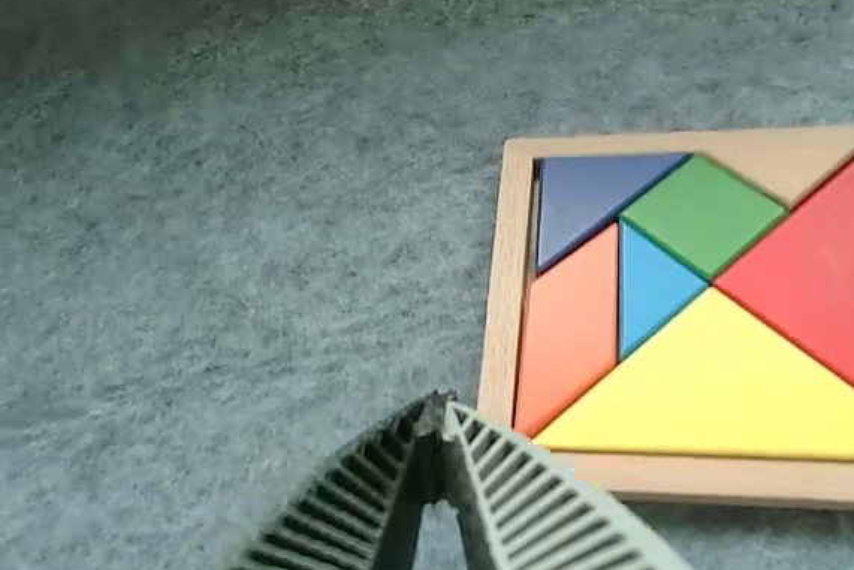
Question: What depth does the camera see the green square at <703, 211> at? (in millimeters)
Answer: approx. 200 millimeters

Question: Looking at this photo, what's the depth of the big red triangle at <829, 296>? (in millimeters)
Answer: approx. 179 millimeters

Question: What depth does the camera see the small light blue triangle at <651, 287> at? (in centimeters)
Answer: approx. 19.1 centimeters

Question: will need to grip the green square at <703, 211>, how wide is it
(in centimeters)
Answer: approx. 3.4 centimeters

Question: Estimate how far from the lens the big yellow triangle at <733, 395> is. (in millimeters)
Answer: approx. 169 millimeters

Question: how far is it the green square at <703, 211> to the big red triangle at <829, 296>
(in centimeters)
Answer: approx. 4.2 centimeters

